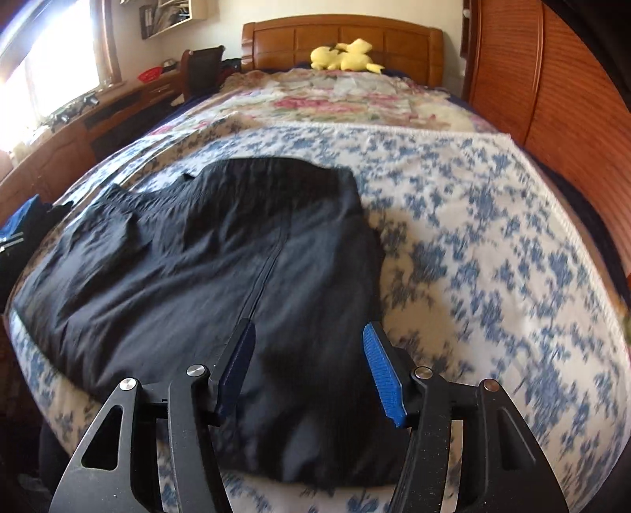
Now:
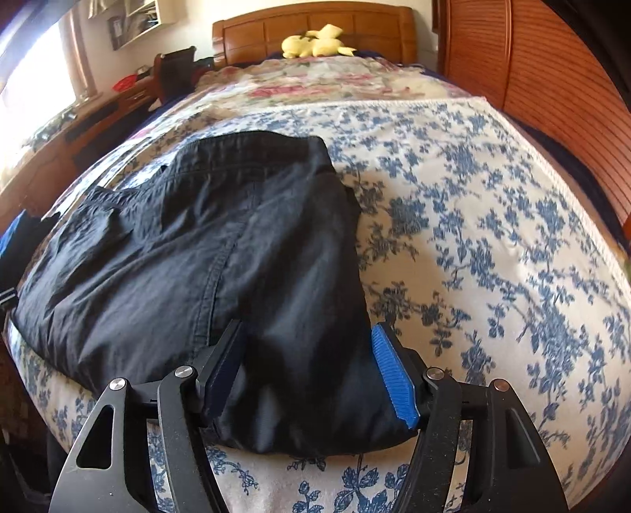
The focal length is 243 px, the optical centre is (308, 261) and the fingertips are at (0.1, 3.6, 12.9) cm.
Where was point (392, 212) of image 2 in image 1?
[413, 257]
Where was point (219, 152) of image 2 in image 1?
[249, 175]
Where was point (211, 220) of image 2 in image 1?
[237, 249]
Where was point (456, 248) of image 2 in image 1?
[470, 299]
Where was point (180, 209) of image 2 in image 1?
[204, 231]
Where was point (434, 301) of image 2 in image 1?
[444, 352]
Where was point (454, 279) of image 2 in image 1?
[464, 331]
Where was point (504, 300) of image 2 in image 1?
[507, 354]
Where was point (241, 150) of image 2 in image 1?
[271, 177]
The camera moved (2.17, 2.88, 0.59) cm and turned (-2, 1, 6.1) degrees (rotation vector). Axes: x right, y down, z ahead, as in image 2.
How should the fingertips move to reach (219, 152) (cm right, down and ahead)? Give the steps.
Same point in image 1: (249, 175)
Lens distortion: too large to triangulate
Estimated depth ≈ 24.6 cm
Right of the camera ≈ -10.2 cm
Down from the camera ≈ -12.6 cm
Offset = (right, down, depth) − fingertips = (-10.2, -12.6, 24.6) − (0.1, 3.6, 12.9) = (-10.3, -16.2, 11.7) cm
Between the fingers? no
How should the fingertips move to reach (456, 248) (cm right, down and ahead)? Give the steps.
Same point in image 1: (470, 299)
Lens distortion: too large to triangulate
Estimated depth ≈ 21.6 cm
Right of the camera ≈ 15.2 cm
Down from the camera ≈ -1.4 cm
Offset = (right, down, depth) − fingertips = (15.2, -1.4, 21.6) − (0.1, 3.6, 12.9) = (15.1, -5.0, 8.7) cm
Between the fingers? no
